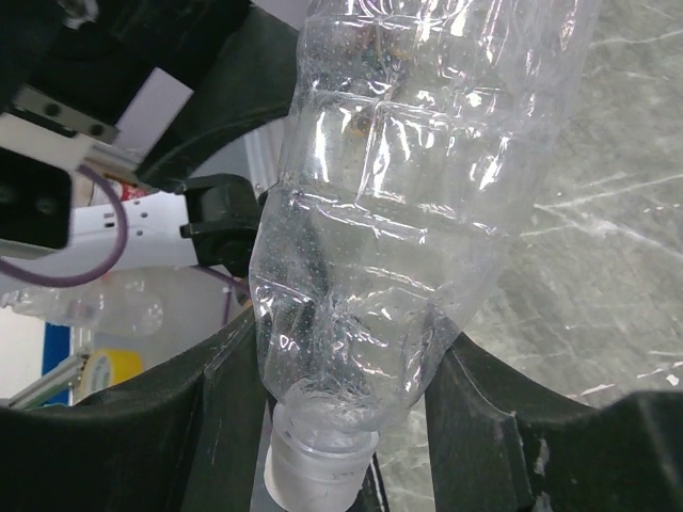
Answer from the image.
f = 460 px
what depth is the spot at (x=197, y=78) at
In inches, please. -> Estimated at 8.6 in.
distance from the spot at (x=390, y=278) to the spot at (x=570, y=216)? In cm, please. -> It comes to 32.7 cm.
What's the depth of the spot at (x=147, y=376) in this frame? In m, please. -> 0.090 m from the camera.
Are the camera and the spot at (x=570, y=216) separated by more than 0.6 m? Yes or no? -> No
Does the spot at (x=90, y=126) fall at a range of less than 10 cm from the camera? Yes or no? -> No
